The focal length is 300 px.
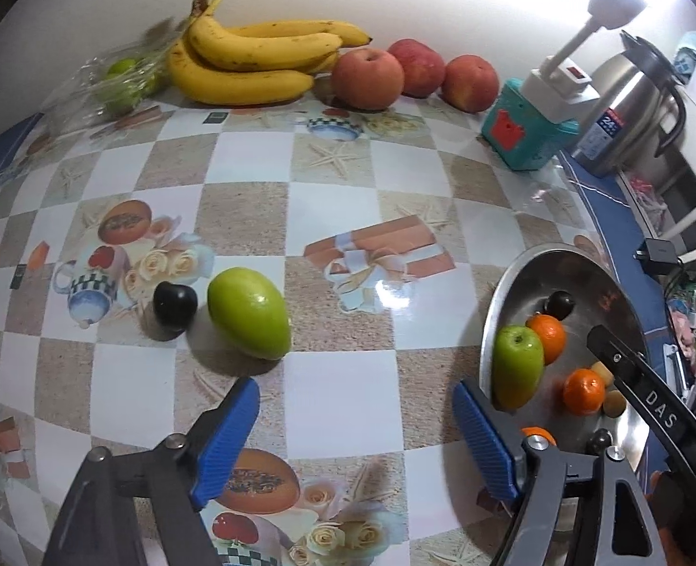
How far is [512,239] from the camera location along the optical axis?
234mm

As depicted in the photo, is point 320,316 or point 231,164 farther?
point 231,164

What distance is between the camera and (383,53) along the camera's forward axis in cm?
23.3

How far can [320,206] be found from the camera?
0.211 meters

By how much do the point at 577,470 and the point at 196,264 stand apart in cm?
21.6

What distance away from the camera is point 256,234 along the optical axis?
0.638 feet

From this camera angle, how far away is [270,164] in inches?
8.68

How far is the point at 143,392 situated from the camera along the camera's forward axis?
0.463 feet

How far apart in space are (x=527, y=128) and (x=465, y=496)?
0.327 metres

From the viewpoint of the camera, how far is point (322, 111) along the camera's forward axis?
0.262m

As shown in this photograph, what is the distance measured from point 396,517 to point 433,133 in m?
0.333

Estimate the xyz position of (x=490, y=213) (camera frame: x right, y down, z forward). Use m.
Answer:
(0.126, -0.063, 0.241)

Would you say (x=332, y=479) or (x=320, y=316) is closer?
(x=332, y=479)

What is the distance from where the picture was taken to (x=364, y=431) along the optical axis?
0.512 ft

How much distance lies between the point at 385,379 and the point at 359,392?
0.018 m

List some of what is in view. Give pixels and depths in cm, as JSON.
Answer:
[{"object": "dark fruit", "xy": [174, 303], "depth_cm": 14.7}, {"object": "green mango-shaped fruit", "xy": [247, 313], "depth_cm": 14.0}, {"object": "teal box", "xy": [523, 130], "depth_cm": 24.1}, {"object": "bowl", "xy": [533, 267], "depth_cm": 19.4}]

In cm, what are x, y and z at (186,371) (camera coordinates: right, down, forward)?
(-9.5, 5.1, 15.3)

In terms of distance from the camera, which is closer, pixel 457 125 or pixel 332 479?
pixel 332 479
